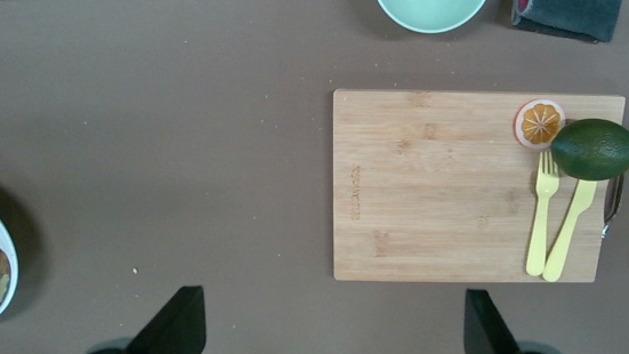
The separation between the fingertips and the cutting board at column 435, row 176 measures 36.6 cm.
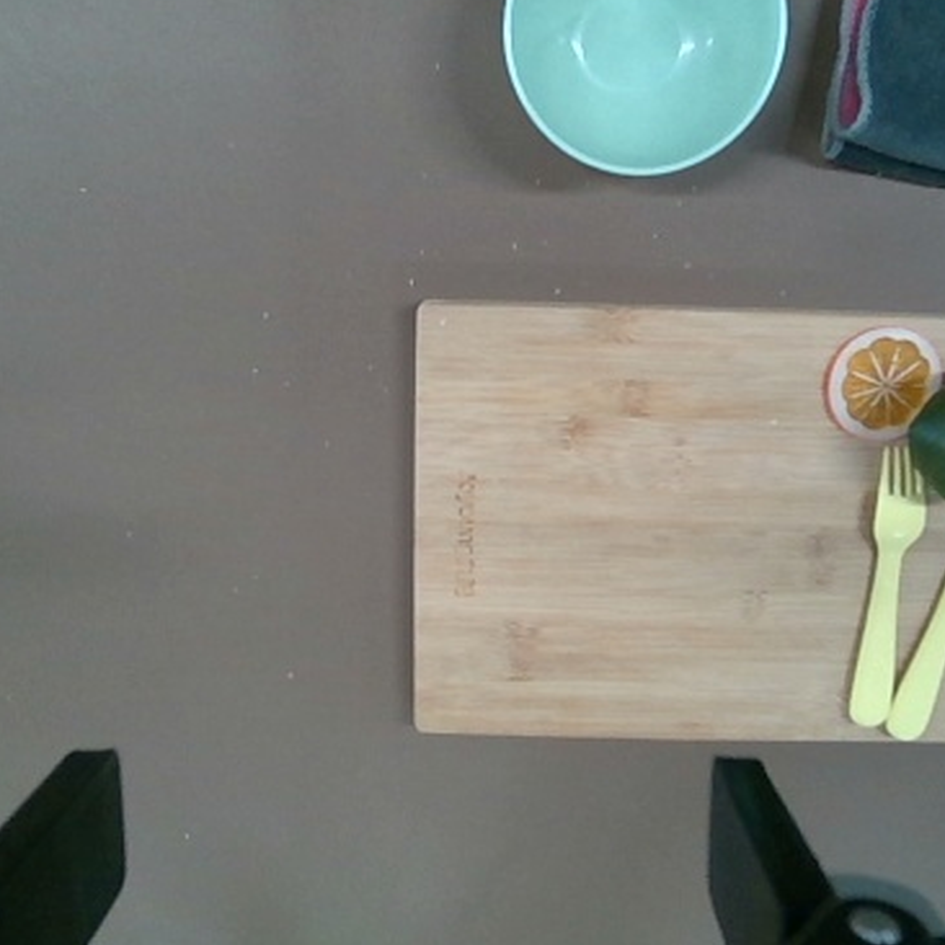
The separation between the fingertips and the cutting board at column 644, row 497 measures 36.6 cm.
